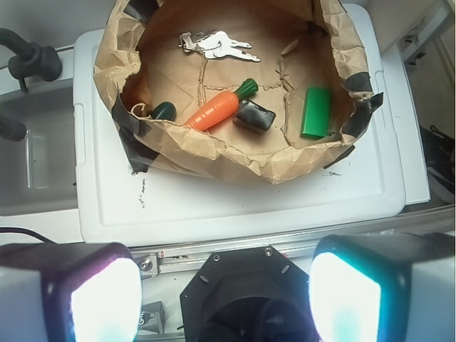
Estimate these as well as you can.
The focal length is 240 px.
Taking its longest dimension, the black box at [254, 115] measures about 0.04 m.
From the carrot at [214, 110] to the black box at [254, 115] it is 0.05 m.
